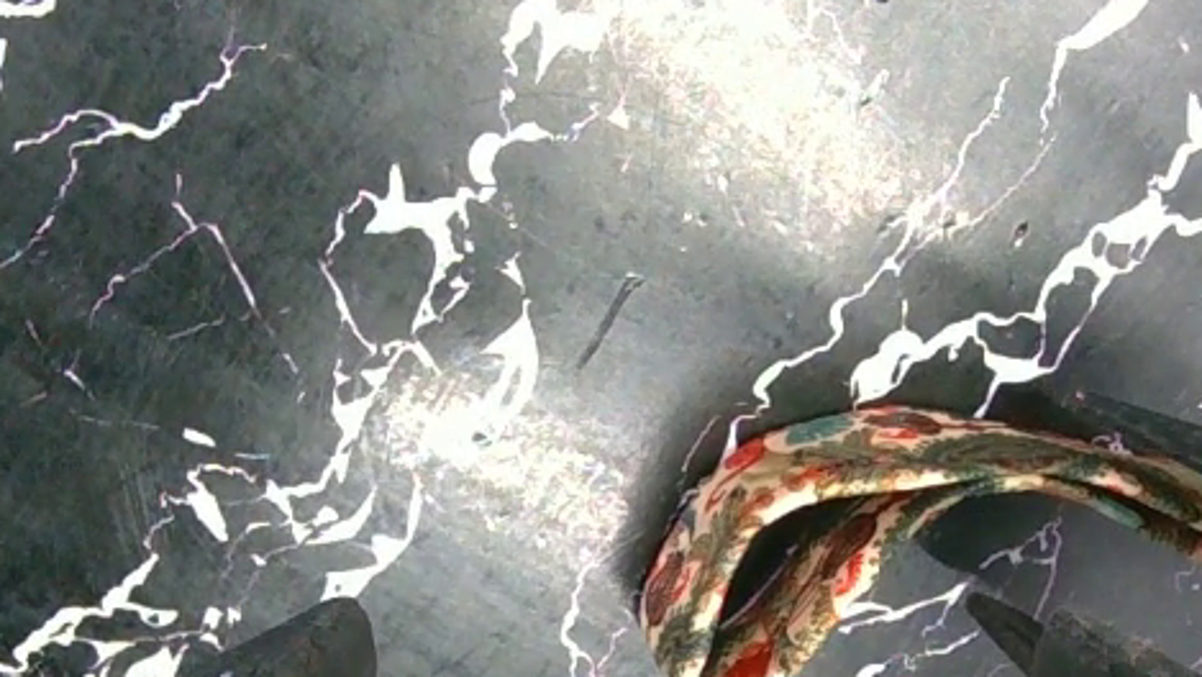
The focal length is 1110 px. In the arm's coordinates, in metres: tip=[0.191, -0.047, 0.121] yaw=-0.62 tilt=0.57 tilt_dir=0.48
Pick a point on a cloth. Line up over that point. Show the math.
Cloth: pixel (877, 465)
Where the gripper would land: (569, 408)
Offset right in the picture ≈ 0.060 m
Offset up in the picture ≈ -0.009 m
Picture right, in the arm's axes = (cos(yaw), sin(yaw)) = (cos(-0.62), sin(-0.62)) = (0.814, -0.581)
Picture up, in the arm's axes = (-sin(yaw), cos(yaw)) = (0.581, 0.814)
Move = offset right × picture right + offset up × picture up = 0.060 × (0.814, -0.581) + (-0.009) × (0.581, 0.814) = (0.044, -0.042) m
New position = tip + move = (0.191, -0.047) + (0.044, -0.042) = (0.235, -0.089) m
Distance to move = √(0.044² + (-0.042)²) = 0.061 m
Lined up to begin with (within 0.02 m)? 0.061 ≥ 0.02, so no
